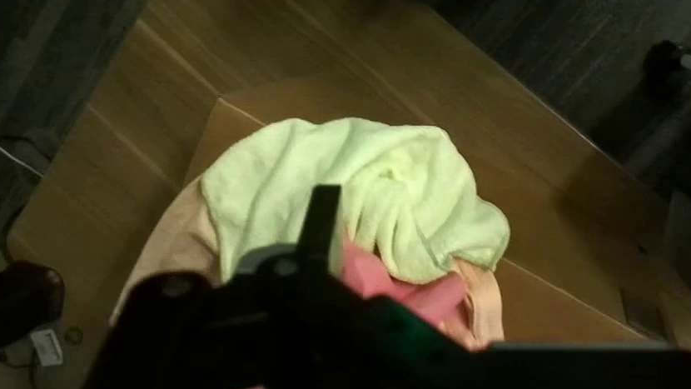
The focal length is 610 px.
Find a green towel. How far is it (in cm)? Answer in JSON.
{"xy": [417, 216], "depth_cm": 50.1}
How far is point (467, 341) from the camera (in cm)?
52.1
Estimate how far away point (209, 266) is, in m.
0.58
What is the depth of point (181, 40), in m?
0.88
